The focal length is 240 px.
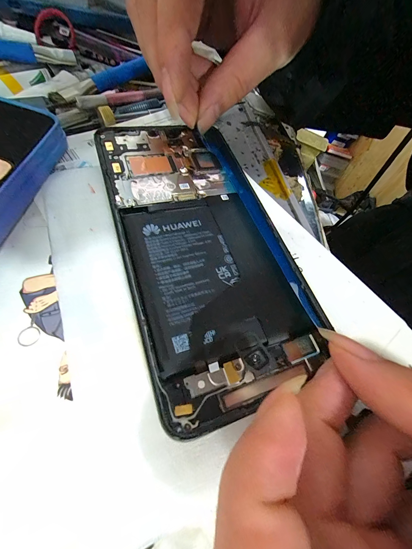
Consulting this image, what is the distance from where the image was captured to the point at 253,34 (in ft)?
0.419

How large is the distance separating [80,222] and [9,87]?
0.457 feet

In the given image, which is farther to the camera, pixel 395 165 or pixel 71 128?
pixel 395 165

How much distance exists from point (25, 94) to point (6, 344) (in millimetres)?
184

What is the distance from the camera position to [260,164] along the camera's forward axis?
180 mm

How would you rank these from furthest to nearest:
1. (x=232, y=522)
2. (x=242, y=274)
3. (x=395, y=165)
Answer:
(x=395, y=165) → (x=242, y=274) → (x=232, y=522)

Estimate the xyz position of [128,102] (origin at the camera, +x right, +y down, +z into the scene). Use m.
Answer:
(-0.058, -0.128, 0.179)

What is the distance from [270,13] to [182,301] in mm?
153

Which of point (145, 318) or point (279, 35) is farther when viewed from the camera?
point (279, 35)

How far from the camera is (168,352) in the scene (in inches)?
3.49

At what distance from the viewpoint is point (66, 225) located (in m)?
0.116

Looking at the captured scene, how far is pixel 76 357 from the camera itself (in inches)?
3.68

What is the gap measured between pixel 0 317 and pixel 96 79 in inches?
7.36

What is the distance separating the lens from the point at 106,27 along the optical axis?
20.2 centimetres

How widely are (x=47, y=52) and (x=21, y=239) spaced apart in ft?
0.521

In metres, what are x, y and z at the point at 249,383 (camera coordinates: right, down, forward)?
(0.016, 0.040, 0.089)

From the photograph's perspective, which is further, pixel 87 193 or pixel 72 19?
pixel 72 19

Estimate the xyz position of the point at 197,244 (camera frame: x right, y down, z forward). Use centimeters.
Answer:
(-0.4, -1.4, 11.4)

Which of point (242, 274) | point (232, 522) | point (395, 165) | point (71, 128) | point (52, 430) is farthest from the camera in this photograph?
point (395, 165)

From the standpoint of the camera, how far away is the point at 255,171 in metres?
0.176

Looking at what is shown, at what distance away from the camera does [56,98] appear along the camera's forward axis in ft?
0.550

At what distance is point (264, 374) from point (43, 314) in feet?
0.303

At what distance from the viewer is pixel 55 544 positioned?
0.227 ft
